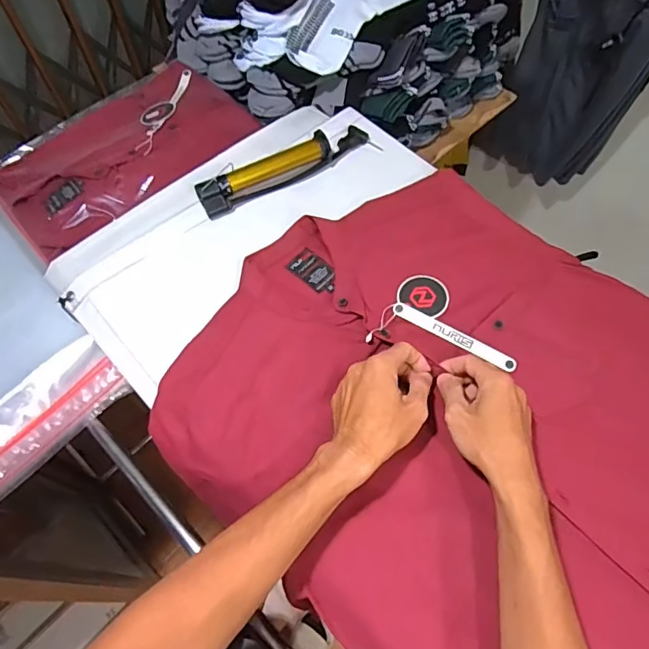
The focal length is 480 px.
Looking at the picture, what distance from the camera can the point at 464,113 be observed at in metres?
0.87

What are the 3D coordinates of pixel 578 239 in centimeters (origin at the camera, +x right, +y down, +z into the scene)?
(80.8, -26.9, 153.4)

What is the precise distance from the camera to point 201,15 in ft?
2.56

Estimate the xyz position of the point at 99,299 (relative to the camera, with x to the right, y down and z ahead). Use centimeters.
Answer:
(-26.3, -3.0, 56.5)

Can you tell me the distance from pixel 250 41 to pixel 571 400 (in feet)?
2.17

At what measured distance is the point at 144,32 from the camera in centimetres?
154.0

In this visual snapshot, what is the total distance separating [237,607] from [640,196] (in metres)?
1.52

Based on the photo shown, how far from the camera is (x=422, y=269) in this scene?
1.899ft

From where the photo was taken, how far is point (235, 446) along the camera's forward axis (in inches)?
18.82

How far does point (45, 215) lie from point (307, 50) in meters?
0.44

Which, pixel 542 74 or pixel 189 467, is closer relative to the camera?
pixel 189 467

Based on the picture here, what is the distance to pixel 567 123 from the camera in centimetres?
118.9

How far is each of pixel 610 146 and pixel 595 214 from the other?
202mm

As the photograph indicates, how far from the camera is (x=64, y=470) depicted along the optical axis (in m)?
1.33

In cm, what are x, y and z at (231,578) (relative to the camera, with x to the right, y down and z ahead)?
(-7.0, 19.0, 36.1)

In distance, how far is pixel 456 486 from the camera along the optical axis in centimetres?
46.1

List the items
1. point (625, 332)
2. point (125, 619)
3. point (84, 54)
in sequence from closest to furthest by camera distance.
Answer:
point (125, 619), point (625, 332), point (84, 54)

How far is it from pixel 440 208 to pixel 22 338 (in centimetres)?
60.5

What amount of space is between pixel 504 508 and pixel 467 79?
704 mm

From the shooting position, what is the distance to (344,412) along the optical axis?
451mm

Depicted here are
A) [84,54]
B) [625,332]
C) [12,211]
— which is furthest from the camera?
[84,54]

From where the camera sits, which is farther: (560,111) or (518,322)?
(560,111)
